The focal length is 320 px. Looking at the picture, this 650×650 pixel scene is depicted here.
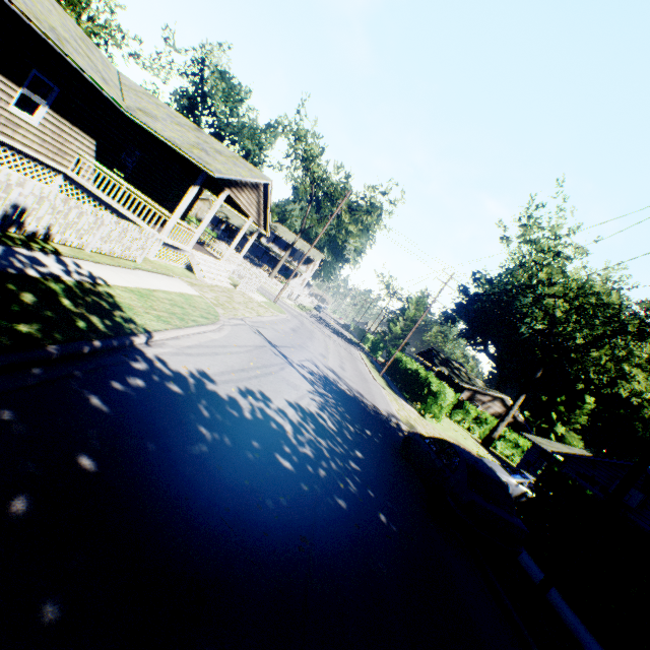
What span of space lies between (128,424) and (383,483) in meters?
6.05

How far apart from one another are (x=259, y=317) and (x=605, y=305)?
36527 mm

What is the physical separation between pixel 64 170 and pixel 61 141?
3.75ft

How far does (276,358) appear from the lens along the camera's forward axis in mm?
12383

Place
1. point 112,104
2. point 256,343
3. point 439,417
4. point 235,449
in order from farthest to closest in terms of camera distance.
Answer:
point 439,417 > point 112,104 > point 256,343 > point 235,449

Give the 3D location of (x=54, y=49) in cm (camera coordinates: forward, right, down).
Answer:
(1086, -904, -921)

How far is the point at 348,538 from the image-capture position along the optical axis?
510cm

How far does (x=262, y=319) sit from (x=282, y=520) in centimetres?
1420

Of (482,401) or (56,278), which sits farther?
(482,401)

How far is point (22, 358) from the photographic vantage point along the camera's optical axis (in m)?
4.01

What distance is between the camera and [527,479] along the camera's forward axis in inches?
629

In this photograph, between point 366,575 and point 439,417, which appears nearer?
point 366,575

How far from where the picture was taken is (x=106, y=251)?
1017cm

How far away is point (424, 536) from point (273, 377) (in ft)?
18.6

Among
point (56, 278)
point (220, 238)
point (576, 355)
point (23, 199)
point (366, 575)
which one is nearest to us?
point (366, 575)

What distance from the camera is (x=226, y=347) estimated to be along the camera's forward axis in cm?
980

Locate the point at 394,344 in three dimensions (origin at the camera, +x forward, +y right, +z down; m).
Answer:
(74.44, 15.93, 4.54)

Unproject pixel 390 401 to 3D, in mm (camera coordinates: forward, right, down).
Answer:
(20859, 4204, 4922)

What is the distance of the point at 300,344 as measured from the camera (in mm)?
18562

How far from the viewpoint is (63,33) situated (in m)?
11.5

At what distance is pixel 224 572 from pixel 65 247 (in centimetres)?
929

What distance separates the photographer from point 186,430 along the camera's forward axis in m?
4.97

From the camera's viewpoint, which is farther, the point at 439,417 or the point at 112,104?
the point at 439,417
